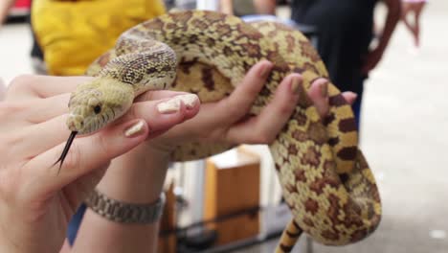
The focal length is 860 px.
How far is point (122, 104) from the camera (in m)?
0.484
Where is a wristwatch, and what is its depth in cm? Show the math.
Position in the image: (125, 209)
Edges: (85, 203), (162, 213)
Size in the image = sqrt((162 - 85)^2 + (213 - 203)^2) = 78 px
True size: about 5.6 cm
Distance = focal length * true size / size in the image = 860 * 5.6 / 78 = 61.7 cm
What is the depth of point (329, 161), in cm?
65.0
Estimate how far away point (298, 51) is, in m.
0.725
